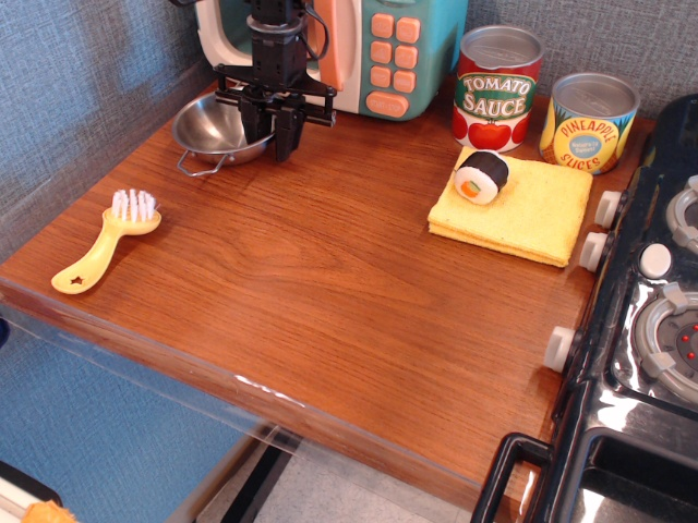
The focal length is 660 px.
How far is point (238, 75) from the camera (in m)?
0.518
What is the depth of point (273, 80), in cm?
50.7
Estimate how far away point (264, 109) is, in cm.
53.2
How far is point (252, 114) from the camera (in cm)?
52.8
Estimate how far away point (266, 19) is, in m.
0.480
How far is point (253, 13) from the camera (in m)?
0.480
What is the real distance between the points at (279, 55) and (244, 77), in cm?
3.8
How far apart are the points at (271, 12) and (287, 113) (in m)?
0.076
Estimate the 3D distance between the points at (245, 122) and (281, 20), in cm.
9.0
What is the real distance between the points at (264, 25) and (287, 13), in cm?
1.9
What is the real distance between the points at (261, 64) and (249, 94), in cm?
3.1
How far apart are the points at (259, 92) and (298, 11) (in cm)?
7.1
